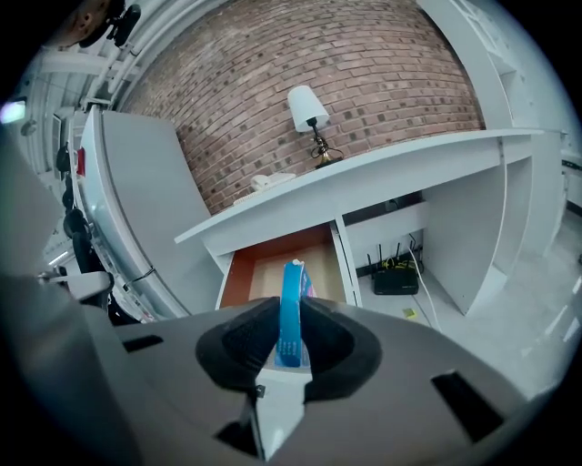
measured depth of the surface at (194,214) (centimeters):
69.4
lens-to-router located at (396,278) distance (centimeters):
66.6
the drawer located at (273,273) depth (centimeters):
39.4
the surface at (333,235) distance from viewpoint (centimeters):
27.0
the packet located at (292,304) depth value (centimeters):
10.4
